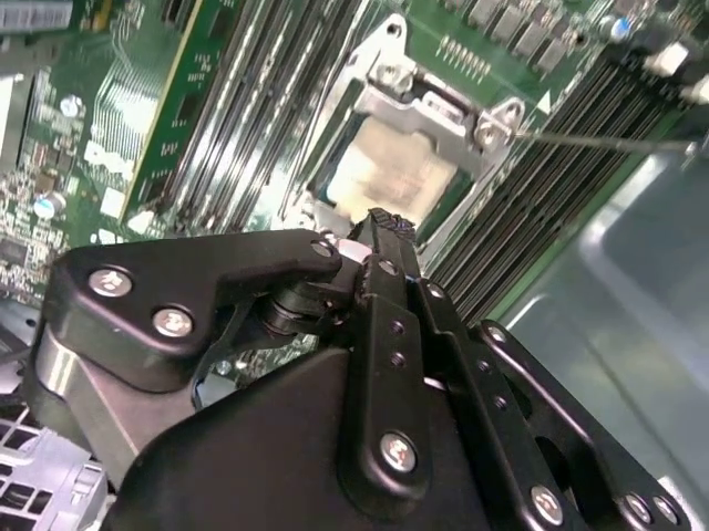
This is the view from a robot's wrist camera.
[request] Depth difference? point [651, 252] vs. point [353, 315].
[reply] About 6.9cm.
[request] Report the depth value at point [70, 122].
[reply] About 16.9cm.
[request] Are the camera and the cpu at [388, 166] separated by more than 40cm? Answer yes or no.
[reply] No.
[request] How far away does point [688, 210] sit from the point where this was shot?
[reply] About 16.3cm.
[request] Between point [599, 418] and point [85, 492], which is nearer the lens?
[reply] Point [599, 418].
[request] Estimate the distance that separates the cpu at [388, 166] and point [85, 492].
[reply] About 21.9cm.
[request] What's the length of the vector from point [599, 418] to point [353, 315]?
[reply] About 11.3cm.
